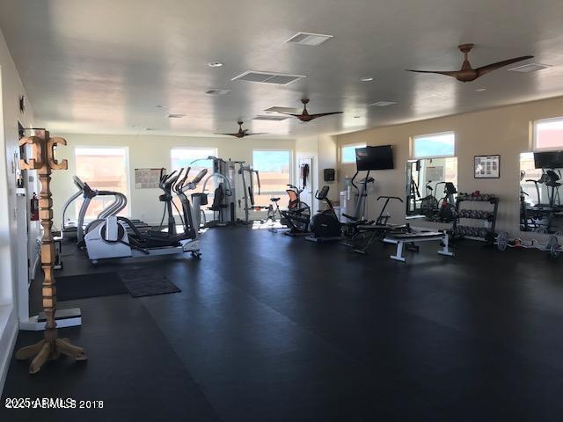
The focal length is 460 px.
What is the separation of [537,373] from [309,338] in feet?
4.96

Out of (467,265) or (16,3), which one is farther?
(467,265)

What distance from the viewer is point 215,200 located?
451 inches

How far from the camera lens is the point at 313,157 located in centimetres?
1315

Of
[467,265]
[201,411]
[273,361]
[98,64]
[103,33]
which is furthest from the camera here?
[467,265]

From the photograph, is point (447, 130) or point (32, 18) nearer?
point (32, 18)

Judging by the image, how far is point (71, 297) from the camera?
4.72 meters

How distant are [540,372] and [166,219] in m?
10.8

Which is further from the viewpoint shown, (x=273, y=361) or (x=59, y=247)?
(x=59, y=247)

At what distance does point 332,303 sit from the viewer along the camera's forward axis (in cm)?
441

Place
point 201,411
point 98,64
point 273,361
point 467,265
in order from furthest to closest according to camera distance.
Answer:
point 467,265 → point 98,64 → point 273,361 → point 201,411

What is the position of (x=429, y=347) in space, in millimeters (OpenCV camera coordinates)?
(1053, 972, 3246)

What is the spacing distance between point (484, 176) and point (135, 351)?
7.40 m

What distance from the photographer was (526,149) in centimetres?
783

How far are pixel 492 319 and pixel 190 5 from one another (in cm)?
349

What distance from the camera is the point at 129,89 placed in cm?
612

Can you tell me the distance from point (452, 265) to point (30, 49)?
5607 mm

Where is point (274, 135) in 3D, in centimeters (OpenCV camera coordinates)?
(-21, -207, 1259)

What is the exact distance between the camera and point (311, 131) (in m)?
11.6

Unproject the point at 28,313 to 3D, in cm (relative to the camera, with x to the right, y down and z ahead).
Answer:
(-215, 87, 389)

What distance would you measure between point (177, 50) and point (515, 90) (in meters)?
4.87

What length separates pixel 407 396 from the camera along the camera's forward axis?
2.52 meters

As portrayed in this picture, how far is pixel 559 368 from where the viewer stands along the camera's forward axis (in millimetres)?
2857
